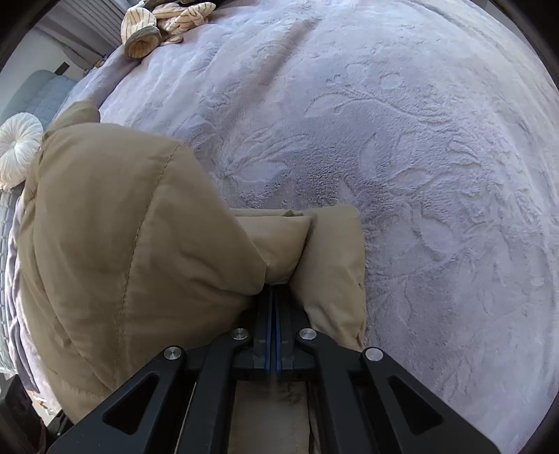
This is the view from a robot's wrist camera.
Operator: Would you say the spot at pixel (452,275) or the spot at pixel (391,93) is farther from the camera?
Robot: The spot at pixel (391,93).
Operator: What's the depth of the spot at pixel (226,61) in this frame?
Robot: Around 19.5 cm.
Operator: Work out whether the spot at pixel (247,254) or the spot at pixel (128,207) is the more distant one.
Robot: The spot at pixel (247,254).
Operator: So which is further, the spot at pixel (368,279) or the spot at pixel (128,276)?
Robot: The spot at pixel (368,279).
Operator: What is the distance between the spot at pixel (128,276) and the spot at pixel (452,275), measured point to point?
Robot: Around 16.7 cm.
